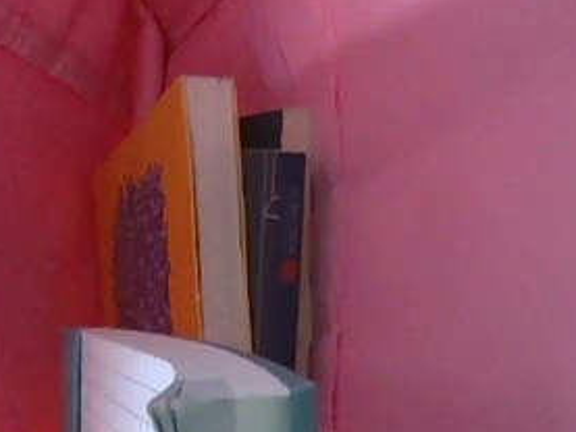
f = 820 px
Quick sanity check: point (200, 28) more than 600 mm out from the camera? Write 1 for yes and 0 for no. 0
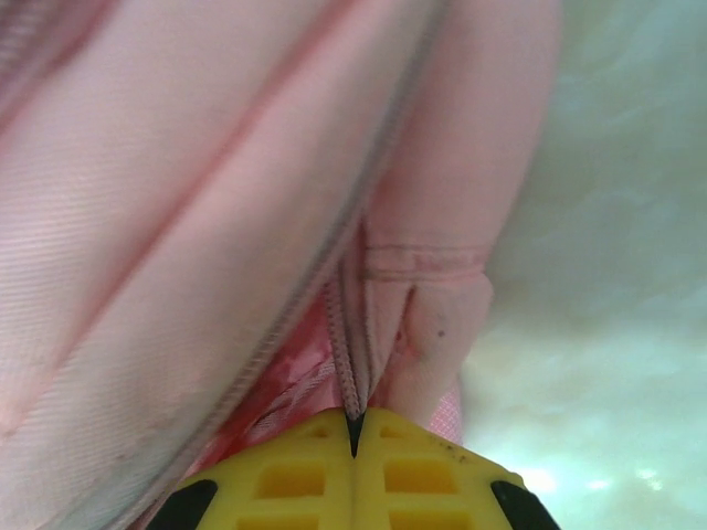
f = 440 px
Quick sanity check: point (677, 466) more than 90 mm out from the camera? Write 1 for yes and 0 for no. 1
